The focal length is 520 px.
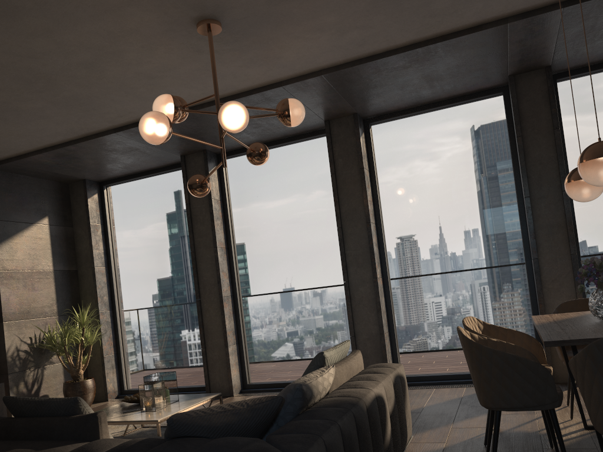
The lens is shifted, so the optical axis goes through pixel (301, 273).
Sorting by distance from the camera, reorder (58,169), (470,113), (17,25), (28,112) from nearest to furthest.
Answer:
(17,25), (28,112), (470,113), (58,169)

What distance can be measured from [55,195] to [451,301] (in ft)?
17.3

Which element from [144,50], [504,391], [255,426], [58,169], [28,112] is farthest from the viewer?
[58,169]

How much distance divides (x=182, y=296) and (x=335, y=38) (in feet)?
13.0

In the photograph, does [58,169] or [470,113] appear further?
[58,169]

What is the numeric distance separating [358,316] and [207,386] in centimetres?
210

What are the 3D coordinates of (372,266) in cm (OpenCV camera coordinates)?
(76, -8, 558)

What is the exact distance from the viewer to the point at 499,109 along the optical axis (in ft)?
17.6

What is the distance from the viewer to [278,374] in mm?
6329

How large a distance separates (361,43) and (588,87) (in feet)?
8.22

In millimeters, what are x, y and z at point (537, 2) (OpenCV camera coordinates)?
(1735, -1994, 3815)

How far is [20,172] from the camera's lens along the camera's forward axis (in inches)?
251

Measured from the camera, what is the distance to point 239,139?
20.0 ft

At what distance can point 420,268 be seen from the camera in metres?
5.69

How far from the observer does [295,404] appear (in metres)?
2.35

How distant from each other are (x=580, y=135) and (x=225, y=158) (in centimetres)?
365

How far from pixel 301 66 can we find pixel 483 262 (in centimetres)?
272

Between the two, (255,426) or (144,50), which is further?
(144,50)

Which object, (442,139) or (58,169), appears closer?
(442,139)

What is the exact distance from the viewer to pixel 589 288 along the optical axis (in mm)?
5091

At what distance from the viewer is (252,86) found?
473cm

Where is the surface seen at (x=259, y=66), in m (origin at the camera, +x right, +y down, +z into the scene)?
(-0.35, -1.73, 4.33)
